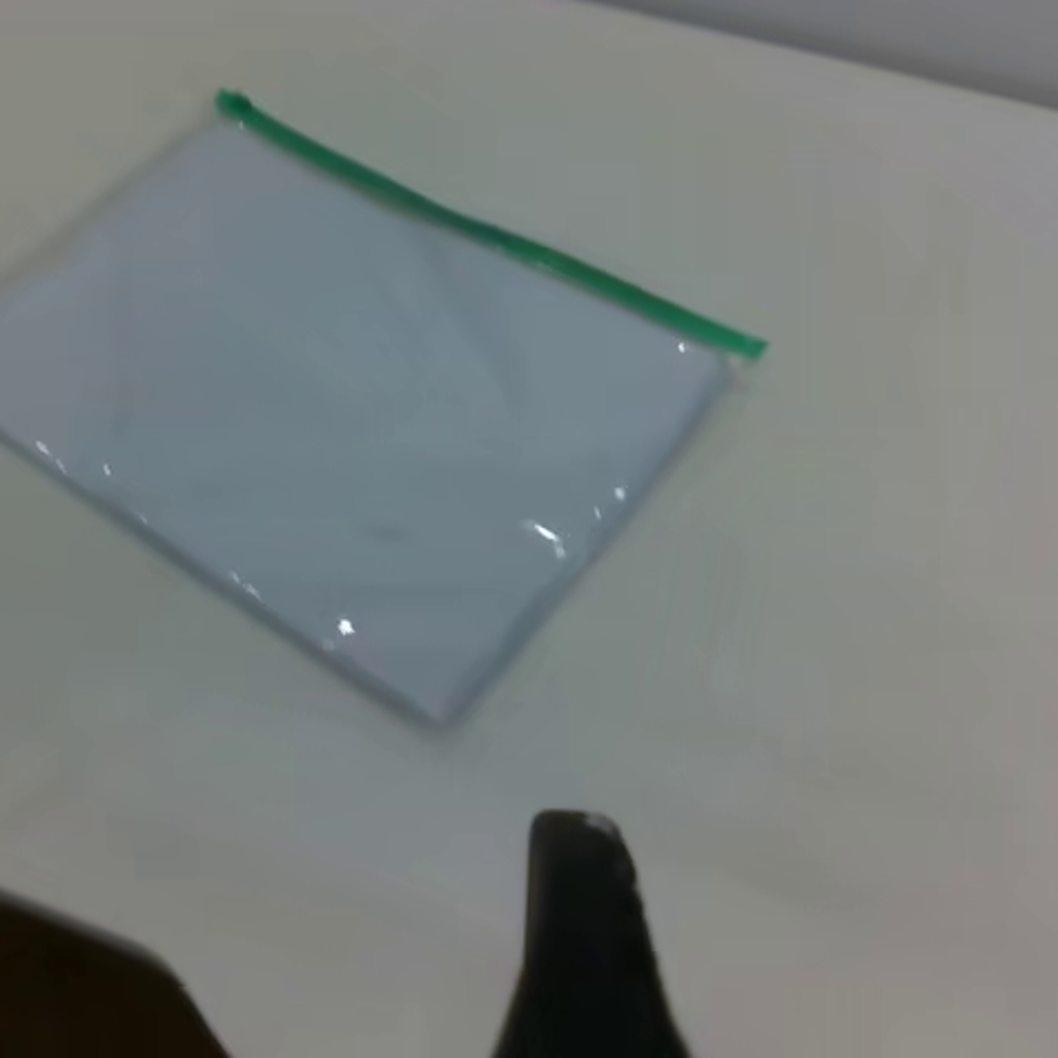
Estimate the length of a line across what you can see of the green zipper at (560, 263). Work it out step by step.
True size ≈ 29.6 cm
Opposite edges: (216, 101), (758, 356)
Size in pixels = √((758 - 216)² + (356 - 101)²) = 599 px
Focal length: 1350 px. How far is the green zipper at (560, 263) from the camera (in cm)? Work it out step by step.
Distance = focal length · true size / size in pixels = 1350 · 29.6 / 599 = 66.7 cm
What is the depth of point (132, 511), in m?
0.553
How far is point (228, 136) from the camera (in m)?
0.670
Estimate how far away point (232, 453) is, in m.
0.567
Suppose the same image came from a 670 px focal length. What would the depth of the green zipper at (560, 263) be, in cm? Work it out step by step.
Distance = focal length · true size / size in pixels = 670 · 29.6 / 599 = 33.1 cm
